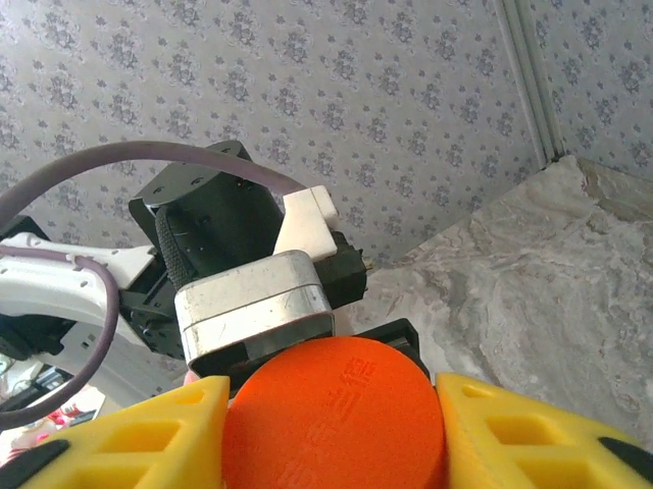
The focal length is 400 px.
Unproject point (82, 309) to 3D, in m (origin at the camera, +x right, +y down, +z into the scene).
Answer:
(-0.184, 0.048, 0.296)

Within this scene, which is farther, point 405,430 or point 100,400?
point 100,400

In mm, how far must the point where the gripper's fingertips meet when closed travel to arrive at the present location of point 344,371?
6

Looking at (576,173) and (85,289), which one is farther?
(576,173)

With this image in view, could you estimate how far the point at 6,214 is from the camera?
123 mm

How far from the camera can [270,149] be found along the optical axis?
2.345ft

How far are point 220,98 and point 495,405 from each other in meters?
0.683

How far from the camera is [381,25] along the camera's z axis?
2.174ft

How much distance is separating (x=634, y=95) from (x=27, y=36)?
2.908ft

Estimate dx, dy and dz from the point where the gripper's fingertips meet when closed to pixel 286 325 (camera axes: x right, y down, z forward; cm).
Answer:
(-1.2, -1.4, 1.2)

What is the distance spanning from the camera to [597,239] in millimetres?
585

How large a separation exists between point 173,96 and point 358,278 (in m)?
0.634

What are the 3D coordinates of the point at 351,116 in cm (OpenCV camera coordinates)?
(4.3, -23.2, 71.9)

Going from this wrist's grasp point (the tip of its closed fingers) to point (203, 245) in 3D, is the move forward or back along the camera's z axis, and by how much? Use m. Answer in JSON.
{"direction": "forward", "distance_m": 0.103}

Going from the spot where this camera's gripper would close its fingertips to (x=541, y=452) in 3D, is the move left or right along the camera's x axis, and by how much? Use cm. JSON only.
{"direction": "right", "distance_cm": 3.1}

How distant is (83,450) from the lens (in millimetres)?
61

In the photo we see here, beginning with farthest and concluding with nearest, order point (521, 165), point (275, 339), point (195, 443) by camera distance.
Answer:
point (521, 165), point (275, 339), point (195, 443)

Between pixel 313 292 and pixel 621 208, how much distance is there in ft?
2.219

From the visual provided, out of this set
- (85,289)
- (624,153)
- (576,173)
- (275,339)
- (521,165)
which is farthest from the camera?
(521,165)

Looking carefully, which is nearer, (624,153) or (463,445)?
(463,445)

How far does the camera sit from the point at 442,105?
74.4 cm

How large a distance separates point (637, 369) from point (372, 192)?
19.74 inches

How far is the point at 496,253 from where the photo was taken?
0.671 m

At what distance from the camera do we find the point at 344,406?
85mm

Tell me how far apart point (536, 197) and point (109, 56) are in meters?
0.751

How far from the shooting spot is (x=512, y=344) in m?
0.528

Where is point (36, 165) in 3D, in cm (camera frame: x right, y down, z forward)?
(-48.1, -13.1, 65.1)
